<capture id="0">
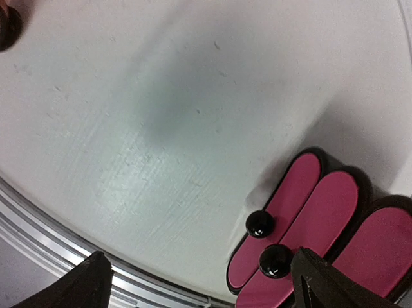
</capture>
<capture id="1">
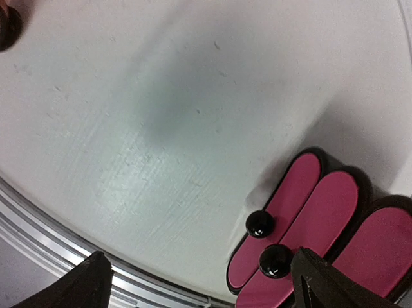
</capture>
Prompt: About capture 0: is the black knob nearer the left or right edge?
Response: right

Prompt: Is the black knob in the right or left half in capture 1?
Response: right

